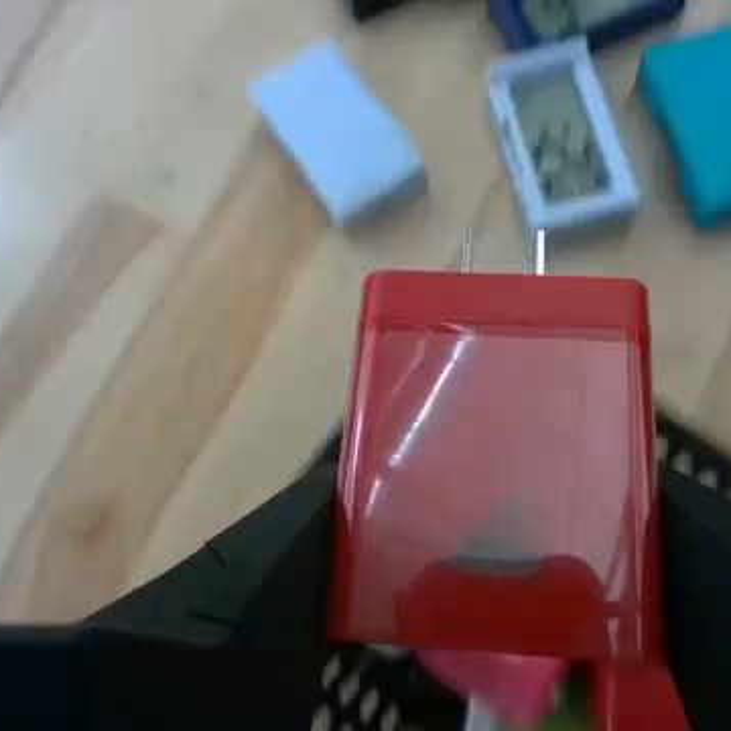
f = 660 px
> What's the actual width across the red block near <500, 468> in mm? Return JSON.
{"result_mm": 42}
